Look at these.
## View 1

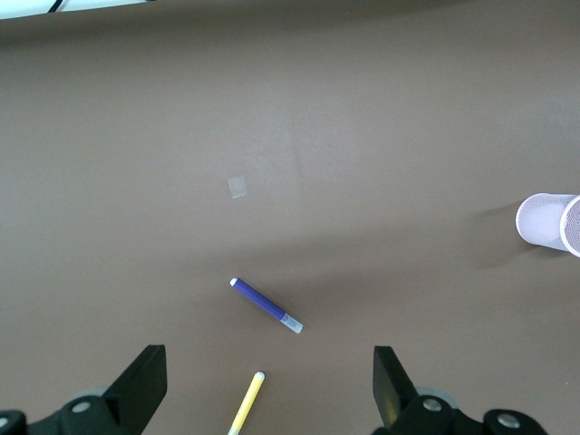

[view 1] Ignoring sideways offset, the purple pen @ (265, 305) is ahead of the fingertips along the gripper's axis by 367 millimeters.
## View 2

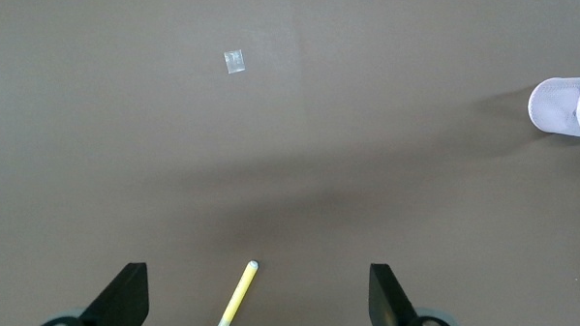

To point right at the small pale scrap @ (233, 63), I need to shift 59 millimeters left and 124 millimeters up.
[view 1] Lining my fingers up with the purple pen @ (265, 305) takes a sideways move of 33 millimeters left.
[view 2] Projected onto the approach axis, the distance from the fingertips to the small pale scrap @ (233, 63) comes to 377 millimeters.
